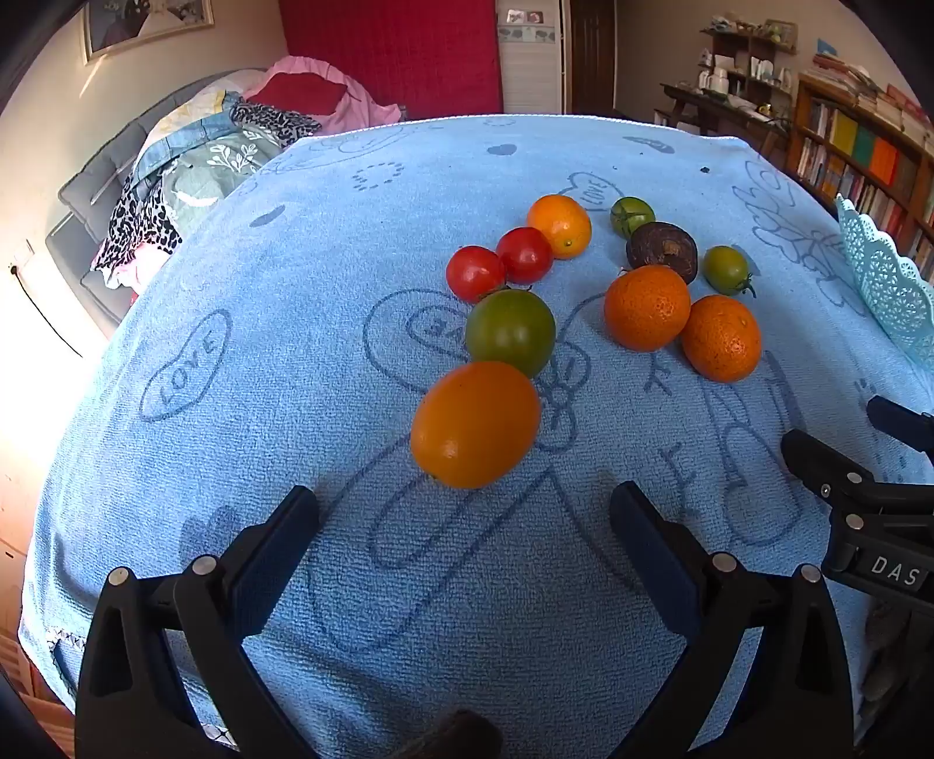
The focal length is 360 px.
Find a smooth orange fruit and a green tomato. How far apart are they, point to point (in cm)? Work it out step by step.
Smooth orange fruit: at (474, 425), depth ≈ 9.7 cm
Green tomato: at (511, 327), depth ≈ 12.0 cm
Offset across the image ≈ 3.3 cm
Depth offset = 12.0 − 9.7 = 2.3 cm
Total distance = √(offset across the image² + depth offset²) = √(3.3² + 2.3²) = 4.0 cm
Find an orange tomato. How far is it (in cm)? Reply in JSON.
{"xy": [559, 217], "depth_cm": 16.8}
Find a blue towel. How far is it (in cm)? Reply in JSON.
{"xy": [280, 357], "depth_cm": 15.3}
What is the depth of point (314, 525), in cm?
10.4
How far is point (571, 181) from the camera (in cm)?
25.5
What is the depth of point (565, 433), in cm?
12.6
